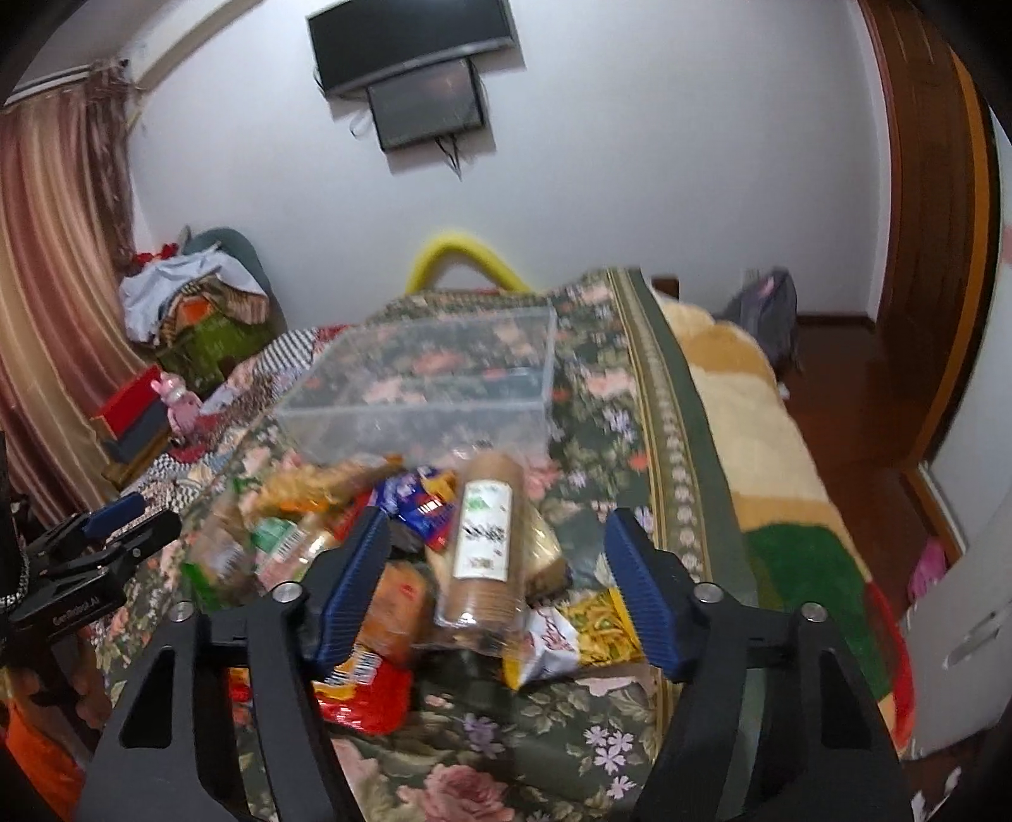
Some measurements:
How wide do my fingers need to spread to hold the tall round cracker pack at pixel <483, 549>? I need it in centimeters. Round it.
About 4 cm
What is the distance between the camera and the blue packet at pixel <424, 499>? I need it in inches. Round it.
About 9 in
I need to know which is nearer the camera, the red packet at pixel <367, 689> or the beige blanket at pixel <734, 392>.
The red packet
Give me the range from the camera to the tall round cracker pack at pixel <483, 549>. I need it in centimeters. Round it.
About 19 cm
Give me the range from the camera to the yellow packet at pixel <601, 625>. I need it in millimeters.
About 181 mm
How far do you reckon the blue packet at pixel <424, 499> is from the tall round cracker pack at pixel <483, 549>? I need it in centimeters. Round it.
About 6 cm
